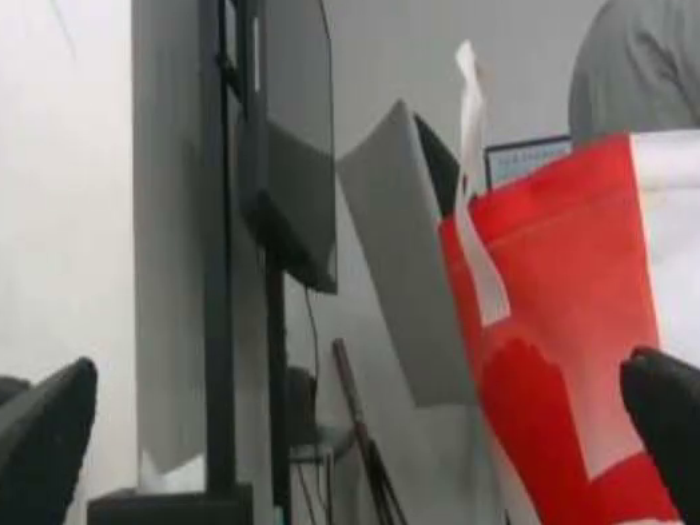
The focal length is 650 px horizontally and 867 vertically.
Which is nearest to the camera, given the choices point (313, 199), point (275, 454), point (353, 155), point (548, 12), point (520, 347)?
point (520, 347)

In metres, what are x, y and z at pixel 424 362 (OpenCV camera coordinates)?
(0.240, 0.249, 2.142)

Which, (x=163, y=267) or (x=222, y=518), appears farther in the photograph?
(x=163, y=267)

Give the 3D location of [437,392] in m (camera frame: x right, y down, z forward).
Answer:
(0.287, 0.325, 2.164)

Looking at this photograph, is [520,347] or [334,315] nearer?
[520,347]

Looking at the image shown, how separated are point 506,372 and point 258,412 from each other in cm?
110.7

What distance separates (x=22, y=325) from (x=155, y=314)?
0.673ft

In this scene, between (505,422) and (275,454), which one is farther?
(275,454)

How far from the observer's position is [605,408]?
360 mm

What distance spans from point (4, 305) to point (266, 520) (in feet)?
2.348

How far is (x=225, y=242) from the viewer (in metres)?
1.093

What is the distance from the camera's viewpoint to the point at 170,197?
1.125 meters

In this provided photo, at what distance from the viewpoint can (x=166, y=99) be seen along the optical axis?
3.728 ft

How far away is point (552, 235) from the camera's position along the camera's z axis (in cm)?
39.1

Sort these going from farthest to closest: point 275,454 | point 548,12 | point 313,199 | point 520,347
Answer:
point 548,12 > point 275,454 > point 313,199 > point 520,347

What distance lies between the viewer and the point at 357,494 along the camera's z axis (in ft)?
11.132

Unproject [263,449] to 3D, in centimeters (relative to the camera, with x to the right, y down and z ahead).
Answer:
(-20.0, 32.5, 147.4)

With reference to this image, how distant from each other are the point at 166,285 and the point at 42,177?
23.4 centimetres

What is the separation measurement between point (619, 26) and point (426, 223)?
75.6 centimetres

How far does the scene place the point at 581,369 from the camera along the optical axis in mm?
372

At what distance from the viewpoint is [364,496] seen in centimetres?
339.5

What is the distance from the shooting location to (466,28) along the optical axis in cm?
341.9

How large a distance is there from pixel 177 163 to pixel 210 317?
0.233 meters
